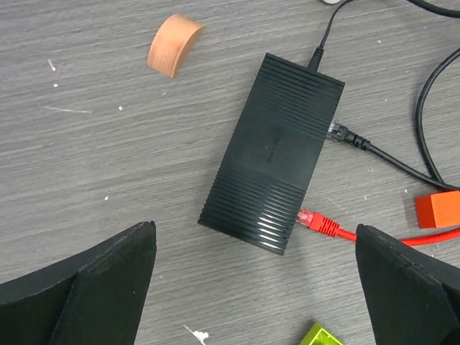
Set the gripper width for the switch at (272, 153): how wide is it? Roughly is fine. 6 cm.
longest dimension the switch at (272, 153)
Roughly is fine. 14 cm.
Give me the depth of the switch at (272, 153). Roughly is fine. 26 cm.
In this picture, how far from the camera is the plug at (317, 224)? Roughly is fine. 26 cm.
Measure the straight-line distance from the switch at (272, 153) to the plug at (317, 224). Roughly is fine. 6 cm.
